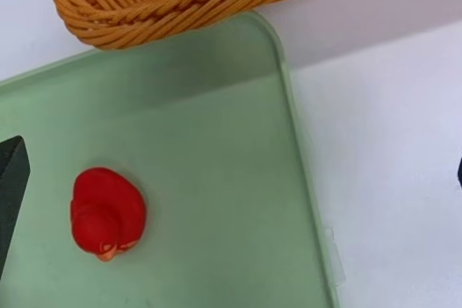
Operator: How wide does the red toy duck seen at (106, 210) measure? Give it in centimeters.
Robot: The red toy duck seen at (106, 210): about 4.3 cm.
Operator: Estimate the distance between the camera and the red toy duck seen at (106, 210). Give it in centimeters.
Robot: Around 31.3 cm.
